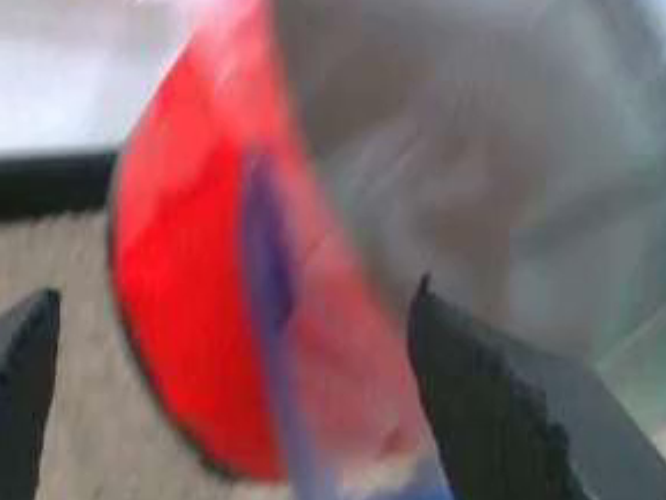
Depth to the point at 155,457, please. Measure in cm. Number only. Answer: 52.2
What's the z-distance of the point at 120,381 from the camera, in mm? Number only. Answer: 539
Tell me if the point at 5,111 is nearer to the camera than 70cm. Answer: Yep.
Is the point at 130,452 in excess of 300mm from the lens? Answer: Yep.
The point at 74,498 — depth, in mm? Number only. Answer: 472
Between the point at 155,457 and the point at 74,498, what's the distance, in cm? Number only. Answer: 6.8
